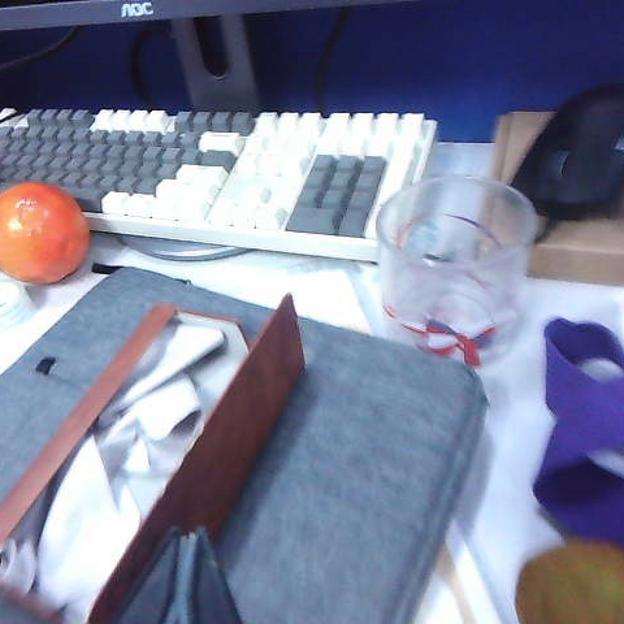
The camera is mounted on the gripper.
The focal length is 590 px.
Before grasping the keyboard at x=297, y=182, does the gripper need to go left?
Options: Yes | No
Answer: No
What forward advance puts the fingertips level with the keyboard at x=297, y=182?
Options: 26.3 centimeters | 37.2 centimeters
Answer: 37.2 centimeters
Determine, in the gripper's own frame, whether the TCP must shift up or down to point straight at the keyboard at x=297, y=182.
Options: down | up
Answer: down
